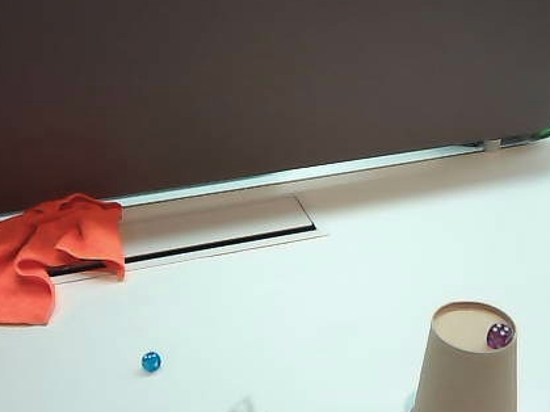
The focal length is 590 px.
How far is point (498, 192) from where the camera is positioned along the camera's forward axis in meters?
0.744

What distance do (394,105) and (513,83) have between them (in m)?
0.180

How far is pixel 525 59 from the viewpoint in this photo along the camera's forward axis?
2.617ft

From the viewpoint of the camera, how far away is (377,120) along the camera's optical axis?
2.565 ft

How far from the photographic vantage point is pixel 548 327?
20.07 inches

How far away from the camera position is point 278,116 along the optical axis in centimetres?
74.2

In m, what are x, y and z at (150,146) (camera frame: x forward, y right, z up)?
(0.719, -0.148, 0.071)

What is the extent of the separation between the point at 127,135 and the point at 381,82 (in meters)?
0.321

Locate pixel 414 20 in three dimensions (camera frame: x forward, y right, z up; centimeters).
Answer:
(72.8, 17.2, 23.0)

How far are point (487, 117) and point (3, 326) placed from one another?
65.0 centimetres

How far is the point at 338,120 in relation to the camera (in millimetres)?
766

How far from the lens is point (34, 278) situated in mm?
595

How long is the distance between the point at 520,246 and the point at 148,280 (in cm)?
39.3

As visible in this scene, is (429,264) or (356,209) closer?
(429,264)

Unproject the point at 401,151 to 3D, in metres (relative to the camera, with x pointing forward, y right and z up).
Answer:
(0.815, 0.174, 0.075)

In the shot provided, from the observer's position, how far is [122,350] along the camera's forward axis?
1.698ft

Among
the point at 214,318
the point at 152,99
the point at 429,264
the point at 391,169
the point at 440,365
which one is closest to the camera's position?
the point at 440,365

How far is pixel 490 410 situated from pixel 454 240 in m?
0.299

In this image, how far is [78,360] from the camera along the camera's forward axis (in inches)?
20.10

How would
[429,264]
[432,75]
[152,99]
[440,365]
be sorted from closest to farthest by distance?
[440,365] → [429,264] → [152,99] → [432,75]

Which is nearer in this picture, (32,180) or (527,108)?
(32,180)

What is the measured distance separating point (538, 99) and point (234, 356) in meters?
0.596

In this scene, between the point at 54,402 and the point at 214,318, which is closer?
the point at 54,402
